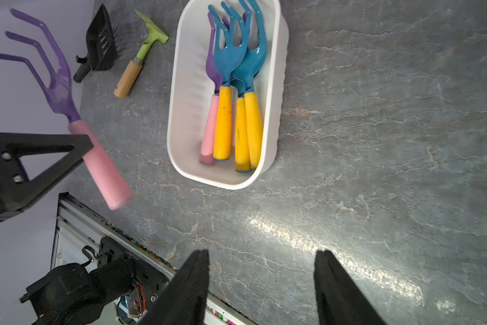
**Check whether the end effector's approach axis comes within 1.8 inches of the white storage box at (189,84).**
no

